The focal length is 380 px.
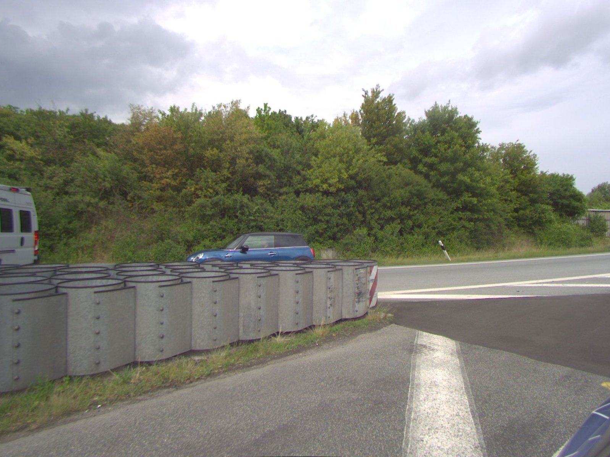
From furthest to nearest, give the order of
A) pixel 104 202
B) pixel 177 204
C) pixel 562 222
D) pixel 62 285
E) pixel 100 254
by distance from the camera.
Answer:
pixel 562 222 > pixel 177 204 > pixel 104 202 > pixel 100 254 > pixel 62 285

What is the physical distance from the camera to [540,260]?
16.9 meters

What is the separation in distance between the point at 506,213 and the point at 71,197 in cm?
2665

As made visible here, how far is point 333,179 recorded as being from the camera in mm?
19642

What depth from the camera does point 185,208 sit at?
61.1 ft

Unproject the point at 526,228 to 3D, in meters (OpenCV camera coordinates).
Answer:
(16.52, 0.02, 28.47)

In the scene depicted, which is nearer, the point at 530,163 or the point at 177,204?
the point at 177,204

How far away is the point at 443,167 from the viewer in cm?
2284

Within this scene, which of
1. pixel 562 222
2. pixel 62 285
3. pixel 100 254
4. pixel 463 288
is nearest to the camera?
pixel 62 285

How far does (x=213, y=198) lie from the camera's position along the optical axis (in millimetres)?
18292

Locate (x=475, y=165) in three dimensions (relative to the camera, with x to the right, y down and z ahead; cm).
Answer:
(1165, -412, 2587)

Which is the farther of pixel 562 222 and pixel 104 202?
pixel 562 222

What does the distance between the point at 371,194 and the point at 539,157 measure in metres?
17.7

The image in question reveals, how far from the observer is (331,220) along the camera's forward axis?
1992 cm

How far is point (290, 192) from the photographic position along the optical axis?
20.4 m

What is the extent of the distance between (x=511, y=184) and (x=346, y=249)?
618 inches

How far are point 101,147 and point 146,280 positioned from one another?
753 inches

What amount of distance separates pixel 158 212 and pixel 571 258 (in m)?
19.6

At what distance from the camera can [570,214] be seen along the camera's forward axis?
31803 mm

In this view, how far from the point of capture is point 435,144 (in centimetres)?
2408

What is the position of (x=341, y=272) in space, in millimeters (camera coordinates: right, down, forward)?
(550, 646, 5796)

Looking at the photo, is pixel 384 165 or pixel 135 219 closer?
pixel 135 219

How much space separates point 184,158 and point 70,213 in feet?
19.7
